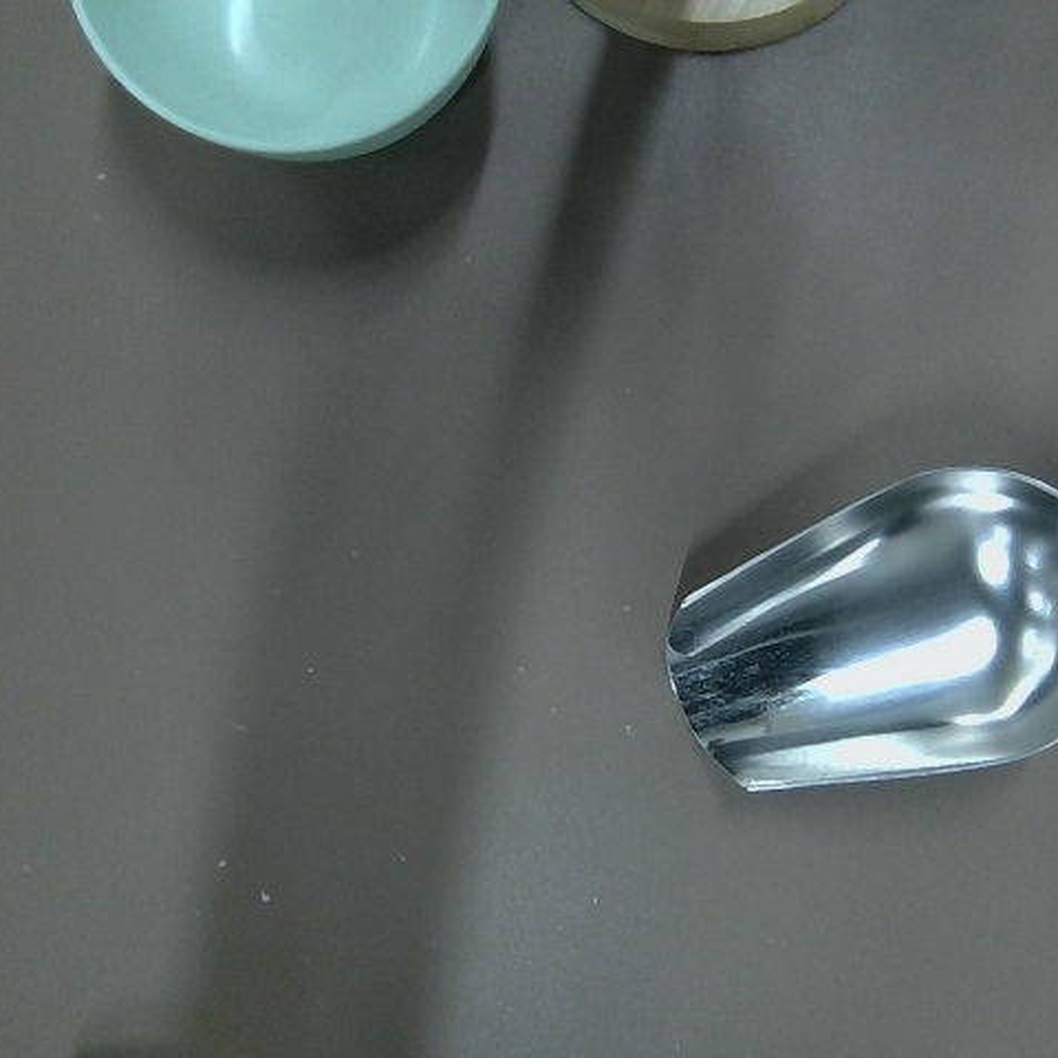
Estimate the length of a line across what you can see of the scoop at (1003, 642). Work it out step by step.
Physical span ≈ 9.7 cm
Edges: (984, 469), (1016, 758)
Span in pixels = sqrt((1016 - 984)^2 + (758 - 469)^2) = 291 px
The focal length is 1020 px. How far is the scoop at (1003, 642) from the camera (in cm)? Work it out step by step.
Depth = focal length * physical span / span in pixels = 1020 * 9.7 / 291 = 34.0 cm
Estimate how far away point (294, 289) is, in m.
0.360
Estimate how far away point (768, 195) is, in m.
0.361
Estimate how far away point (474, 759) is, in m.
0.365
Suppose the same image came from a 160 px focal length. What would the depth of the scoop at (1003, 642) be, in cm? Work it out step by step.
Depth = focal length * physical span / span in pixels = 160 * 9.7 / 291 = 5.3 cm
